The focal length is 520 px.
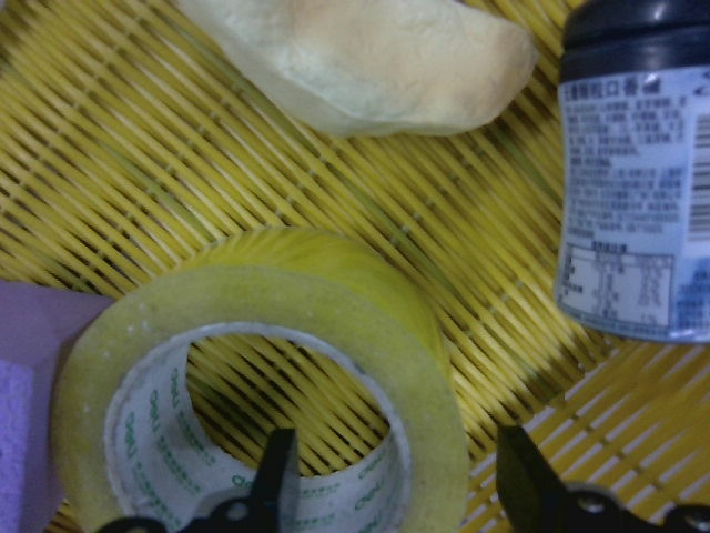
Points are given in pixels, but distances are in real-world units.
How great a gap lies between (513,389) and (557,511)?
0.065 m

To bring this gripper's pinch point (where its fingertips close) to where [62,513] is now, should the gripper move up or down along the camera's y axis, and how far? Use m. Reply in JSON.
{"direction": "down", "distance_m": 0.035}

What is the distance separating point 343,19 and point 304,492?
148 millimetres

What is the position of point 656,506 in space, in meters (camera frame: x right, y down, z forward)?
(0.083, 0.066, 0.141)

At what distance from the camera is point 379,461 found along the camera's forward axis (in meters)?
0.170

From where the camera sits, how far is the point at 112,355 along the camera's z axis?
4.99 inches

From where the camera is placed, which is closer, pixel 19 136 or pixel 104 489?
pixel 104 489

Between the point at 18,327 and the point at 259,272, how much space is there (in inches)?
2.83

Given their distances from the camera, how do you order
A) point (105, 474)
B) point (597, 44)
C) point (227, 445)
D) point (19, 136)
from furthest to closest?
point (227, 445) → point (19, 136) → point (105, 474) → point (597, 44)

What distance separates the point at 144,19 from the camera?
15.2 centimetres

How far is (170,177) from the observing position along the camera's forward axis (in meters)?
0.163

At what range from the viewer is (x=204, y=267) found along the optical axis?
0.120 meters

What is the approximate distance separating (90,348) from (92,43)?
9.3 centimetres

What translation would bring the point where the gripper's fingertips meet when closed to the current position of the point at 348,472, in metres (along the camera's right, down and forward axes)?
(-0.015, 0.014, 0.021)

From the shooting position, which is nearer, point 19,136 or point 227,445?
point 19,136

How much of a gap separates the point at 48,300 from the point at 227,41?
0.101m

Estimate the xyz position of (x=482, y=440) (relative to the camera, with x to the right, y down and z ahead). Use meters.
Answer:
(0.045, 0.061, 0.183)

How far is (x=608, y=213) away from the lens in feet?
0.395

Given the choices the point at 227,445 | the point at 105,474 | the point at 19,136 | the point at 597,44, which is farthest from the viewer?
the point at 227,445

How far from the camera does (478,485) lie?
182 millimetres

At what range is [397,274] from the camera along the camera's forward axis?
0.159m

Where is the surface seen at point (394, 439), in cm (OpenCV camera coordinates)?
(1.0, 4.6, 13.8)

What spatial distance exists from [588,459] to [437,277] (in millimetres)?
73

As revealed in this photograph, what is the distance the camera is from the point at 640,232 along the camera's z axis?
0.381 ft

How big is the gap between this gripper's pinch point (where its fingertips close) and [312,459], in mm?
40

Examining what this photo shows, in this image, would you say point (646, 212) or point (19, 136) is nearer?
point (646, 212)

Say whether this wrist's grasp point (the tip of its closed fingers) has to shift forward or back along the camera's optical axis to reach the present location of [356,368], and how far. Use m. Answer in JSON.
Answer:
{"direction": "back", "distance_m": 0.038}
